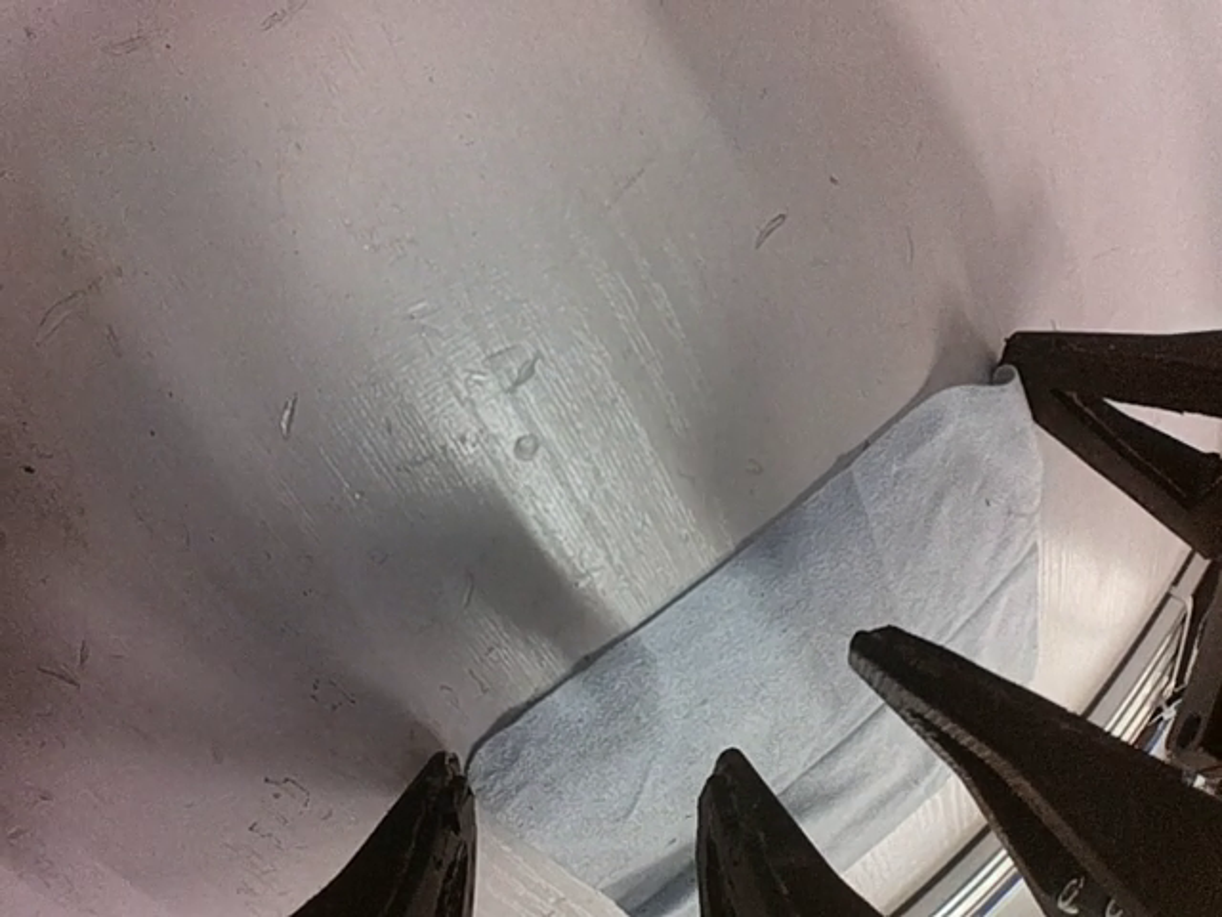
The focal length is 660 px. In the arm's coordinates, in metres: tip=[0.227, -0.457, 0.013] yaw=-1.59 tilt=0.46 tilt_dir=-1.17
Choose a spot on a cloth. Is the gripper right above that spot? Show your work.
Cloth: at (913, 539)
Spot straight below the gripper: (566, 750)
Offset right in the picture: about 0.076 m
Offset up in the picture: about 0.025 m
Picture right, in the arm's axes = (cos(yaw), sin(yaw)) = (cos(-1.59), sin(-1.59)) = (-0.019, -1.000)
Picture up, in the arm's axes = (-sin(yaw), cos(yaw)) = (1.000, -0.019)
Move = offset right * picture right + offset up * picture up = 0.076 * (-0.019, -1.000) + 0.025 * (1.000, -0.019) = (0.024, -0.076) m
Goal = tip + move = (0.227, -0.457) + (0.024, -0.076) = (0.251, -0.533) m
Length of the move = sqrt(0.024^2 + (-0.076)^2) = 0.080 m
Lined up (within 0.02 m)? 0.080 >= 0.02, so no
